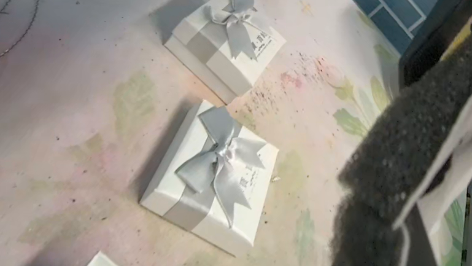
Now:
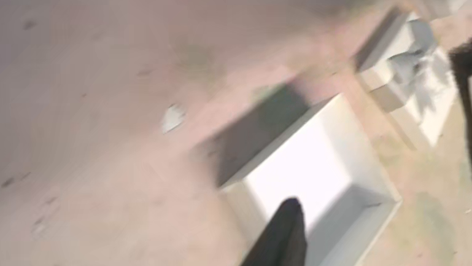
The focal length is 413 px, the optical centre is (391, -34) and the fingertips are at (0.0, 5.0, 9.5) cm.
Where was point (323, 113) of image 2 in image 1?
out of view
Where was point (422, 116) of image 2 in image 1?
[232, 216]
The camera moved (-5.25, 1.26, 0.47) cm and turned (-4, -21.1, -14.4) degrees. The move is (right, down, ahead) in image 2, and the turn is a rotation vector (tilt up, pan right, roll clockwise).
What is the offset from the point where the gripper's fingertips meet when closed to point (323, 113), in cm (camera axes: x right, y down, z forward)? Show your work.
In image 1: out of view, so can't triangulate
Depth by eye ~ 25.4 cm
Right of the camera ~ -4.1 cm
Down from the camera ~ 8.4 cm
Offset = (right, down, depth) - fingertips = (-4.1, 8.4, 25.4) - (0.0, 5.0, 9.5) = (-4.1, 3.4, 15.9) cm
Between the fingers? no
